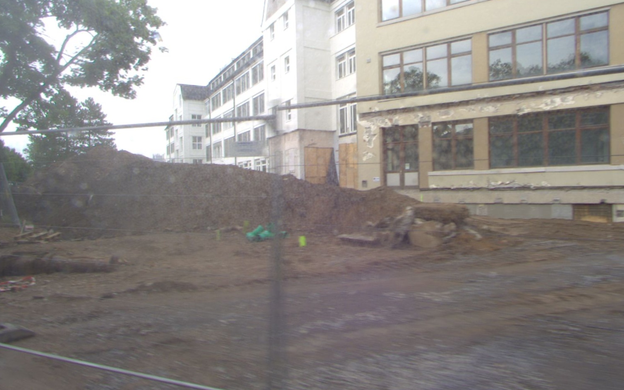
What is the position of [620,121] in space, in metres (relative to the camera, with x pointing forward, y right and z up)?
(17.47, 13.53, 3.09)

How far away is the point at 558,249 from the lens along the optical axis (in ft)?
30.0

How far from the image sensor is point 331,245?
9605 millimetres

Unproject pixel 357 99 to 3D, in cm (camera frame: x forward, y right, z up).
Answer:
(228, 26, 51)

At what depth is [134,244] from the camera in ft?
34.6

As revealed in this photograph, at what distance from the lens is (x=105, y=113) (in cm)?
6934

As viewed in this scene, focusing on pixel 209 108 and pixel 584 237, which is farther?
pixel 209 108

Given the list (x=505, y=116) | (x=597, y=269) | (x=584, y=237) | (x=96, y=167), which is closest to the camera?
(x=597, y=269)

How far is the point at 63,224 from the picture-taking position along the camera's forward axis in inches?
565

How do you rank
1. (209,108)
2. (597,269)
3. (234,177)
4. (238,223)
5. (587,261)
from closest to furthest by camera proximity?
(597,269), (587,261), (238,223), (234,177), (209,108)

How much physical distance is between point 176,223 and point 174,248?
3281 millimetres

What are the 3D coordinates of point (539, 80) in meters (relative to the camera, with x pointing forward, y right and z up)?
(1.81, 1.03, 0.50)

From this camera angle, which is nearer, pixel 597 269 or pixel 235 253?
pixel 597 269

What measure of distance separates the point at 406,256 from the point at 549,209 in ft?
47.5

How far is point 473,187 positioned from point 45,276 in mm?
18948

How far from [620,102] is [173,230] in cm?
1902

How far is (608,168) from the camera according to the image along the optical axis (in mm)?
17689

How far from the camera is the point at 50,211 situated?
17.0m

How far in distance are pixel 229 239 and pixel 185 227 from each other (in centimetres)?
236

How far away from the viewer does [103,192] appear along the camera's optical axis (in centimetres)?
1553

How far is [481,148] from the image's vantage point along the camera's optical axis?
67.6 ft

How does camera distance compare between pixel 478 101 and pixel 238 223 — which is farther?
pixel 478 101

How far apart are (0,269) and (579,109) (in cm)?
2164
